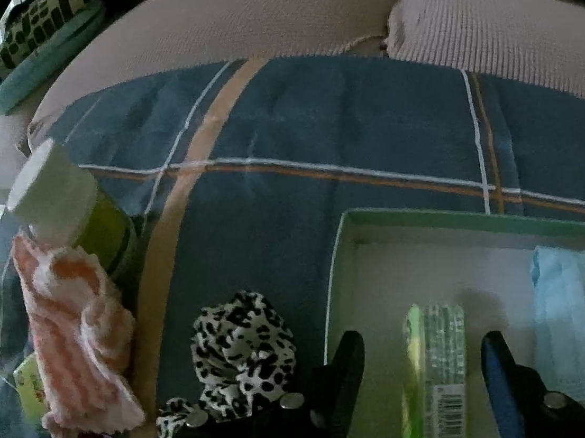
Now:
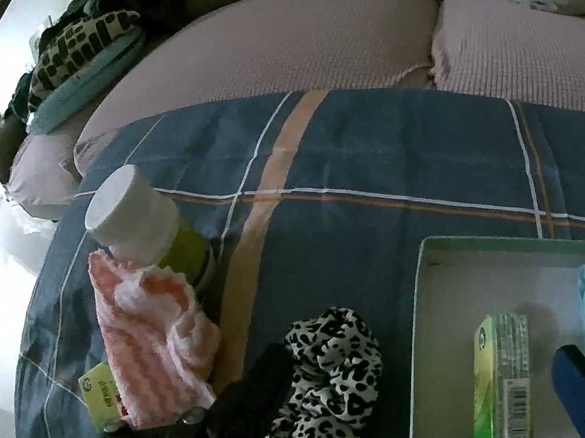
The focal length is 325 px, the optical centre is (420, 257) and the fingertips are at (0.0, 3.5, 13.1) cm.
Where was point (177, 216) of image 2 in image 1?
[95, 193]
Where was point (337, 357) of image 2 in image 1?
[244, 350]
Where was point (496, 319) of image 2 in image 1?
[424, 311]
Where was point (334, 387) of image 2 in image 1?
[239, 385]
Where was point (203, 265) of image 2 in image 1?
[122, 245]
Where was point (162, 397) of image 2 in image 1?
[84, 391]
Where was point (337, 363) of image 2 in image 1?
[244, 356]
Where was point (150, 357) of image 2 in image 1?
[73, 348]
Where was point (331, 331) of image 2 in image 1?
[237, 319]
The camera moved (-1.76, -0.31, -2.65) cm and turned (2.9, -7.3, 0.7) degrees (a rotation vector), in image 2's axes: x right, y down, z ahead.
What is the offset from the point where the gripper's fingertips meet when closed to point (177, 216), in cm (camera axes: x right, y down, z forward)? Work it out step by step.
In image 1: (95, 193)
Lens distortion: too large to triangulate
Estimated depth ≈ 16.4 cm
Right of the camera ≈ -15.5 cm
Down from the camera ≈ -2.6 cm
Offset = (right, down, depth) − fingertips = (-15.5, -2.6, 16.4) − (0.0, 3.5, 13.1) = (-15.5, -6.1, 3.3) cm
Between the fingers? no
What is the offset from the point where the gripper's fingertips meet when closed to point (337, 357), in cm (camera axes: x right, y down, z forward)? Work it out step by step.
In image 1: (244, 350)
Lens distortion: too large to triangulate
Estimated depth ≈ 15.6 cm
Right of the camera ≈ -4.2 cm
Down from the camera ≈ 5.1 cm
Offset = (right, down, depth) − fingertips = (-4.2, 5.1, 15.6) − (0.0, 3.5, 13.1) = (-4.2, 1.6, 2.5) cm
Between the fingers? no
